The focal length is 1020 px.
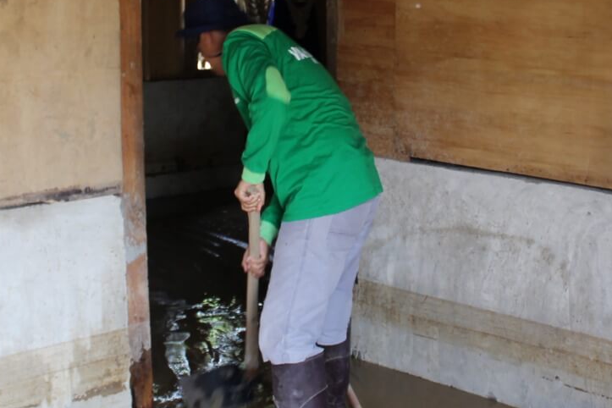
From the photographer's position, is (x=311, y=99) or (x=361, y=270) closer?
(x=311, y=99)

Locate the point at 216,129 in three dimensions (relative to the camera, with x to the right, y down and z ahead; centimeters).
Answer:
(-81, -67, 922)

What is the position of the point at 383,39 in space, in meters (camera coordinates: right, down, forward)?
(0.37, -0.79, 4.85)

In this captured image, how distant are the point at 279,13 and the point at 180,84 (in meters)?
1.25

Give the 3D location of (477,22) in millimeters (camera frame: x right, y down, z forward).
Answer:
(761, -803, 4449)

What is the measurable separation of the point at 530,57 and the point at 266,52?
1.21 meters

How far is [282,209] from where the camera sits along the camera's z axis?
13.2 feet

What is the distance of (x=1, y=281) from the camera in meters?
3.92

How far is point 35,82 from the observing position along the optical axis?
3.95 m

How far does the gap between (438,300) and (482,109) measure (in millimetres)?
914

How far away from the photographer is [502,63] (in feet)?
14.4

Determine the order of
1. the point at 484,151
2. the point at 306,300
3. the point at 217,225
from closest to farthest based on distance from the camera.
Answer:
the point at 306,300 → the point at 484,151 → the point at 217,225

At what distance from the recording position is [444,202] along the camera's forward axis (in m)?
4.68

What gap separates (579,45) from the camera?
4.13 metres

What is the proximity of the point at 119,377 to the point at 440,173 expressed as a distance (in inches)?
65.7

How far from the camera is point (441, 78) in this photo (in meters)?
4.63

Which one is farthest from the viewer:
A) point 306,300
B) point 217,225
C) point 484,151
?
point 217,225

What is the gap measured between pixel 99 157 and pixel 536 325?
1.98 metres

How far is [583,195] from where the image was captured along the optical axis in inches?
165

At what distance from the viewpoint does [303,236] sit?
377 centimetres

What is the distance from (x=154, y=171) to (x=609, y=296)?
529cm

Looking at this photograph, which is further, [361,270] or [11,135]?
[361,270]

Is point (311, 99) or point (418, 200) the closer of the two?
point (311, 99)
